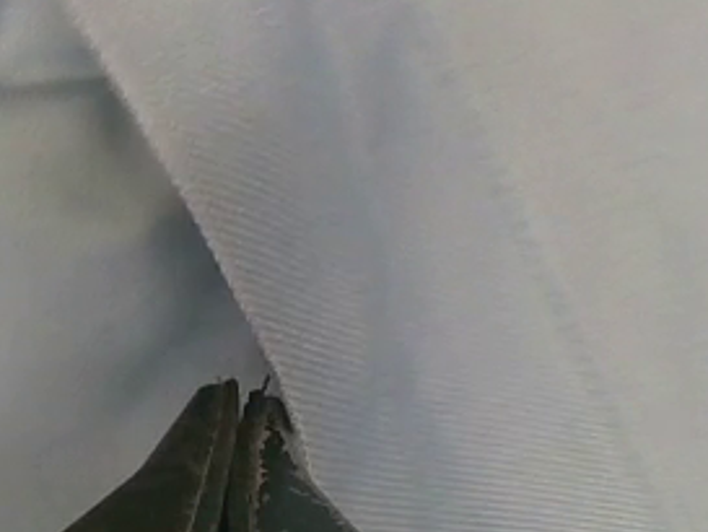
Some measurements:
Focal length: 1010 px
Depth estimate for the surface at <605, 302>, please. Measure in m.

0.153 m

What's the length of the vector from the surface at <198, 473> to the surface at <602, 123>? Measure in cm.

8.0 cm

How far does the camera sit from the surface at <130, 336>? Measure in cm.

14.2 cm

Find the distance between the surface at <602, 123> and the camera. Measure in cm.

14.9 cm

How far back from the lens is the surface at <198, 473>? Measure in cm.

10.6 cm

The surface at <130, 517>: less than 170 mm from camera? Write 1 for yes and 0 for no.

1

